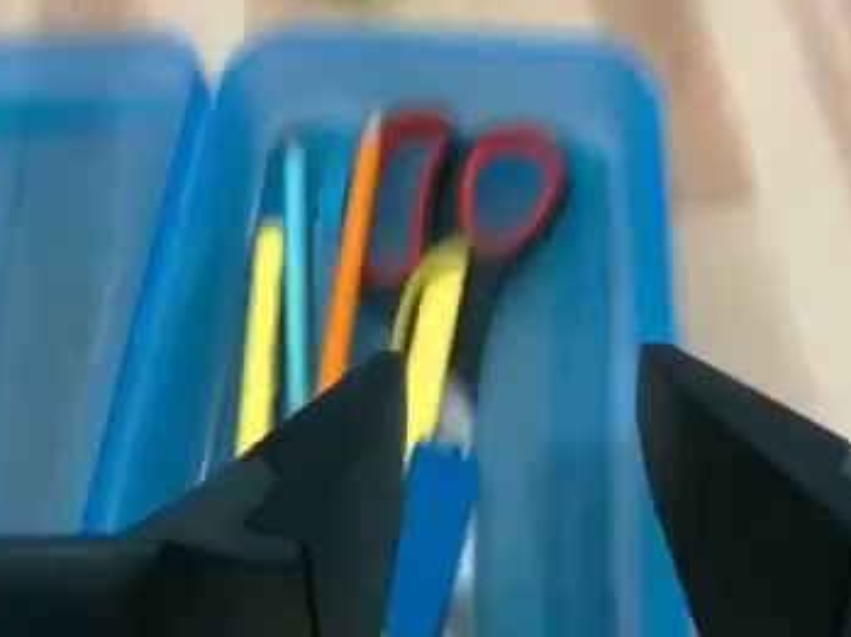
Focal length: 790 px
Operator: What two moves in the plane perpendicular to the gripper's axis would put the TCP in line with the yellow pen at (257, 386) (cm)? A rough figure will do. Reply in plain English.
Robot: To line the gripper up with the yellow pen at (257, 386) in its own frame, it should move 7 centimeters to the left and 6 centimeters down.
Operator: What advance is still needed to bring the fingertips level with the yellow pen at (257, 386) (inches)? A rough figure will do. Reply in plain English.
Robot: The along-axis distance from the fingertips to the yellow pen at (257, 386) works out to 4 inches.
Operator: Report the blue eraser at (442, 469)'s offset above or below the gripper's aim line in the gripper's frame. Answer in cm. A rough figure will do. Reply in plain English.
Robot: The gripper's vertical error to the blue eraser at (442, 469), expressed in its own frame, is 8 centimeters down.
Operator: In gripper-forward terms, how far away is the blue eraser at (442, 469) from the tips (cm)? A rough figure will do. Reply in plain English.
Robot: The forward distance from the fingertips along the gripper's axis to the blue eraser at (442, 469) is 9 centimeters.
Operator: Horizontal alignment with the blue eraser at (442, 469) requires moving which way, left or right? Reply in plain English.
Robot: The side of the gripper that the blue eraser at (442, 469) is on is the left.
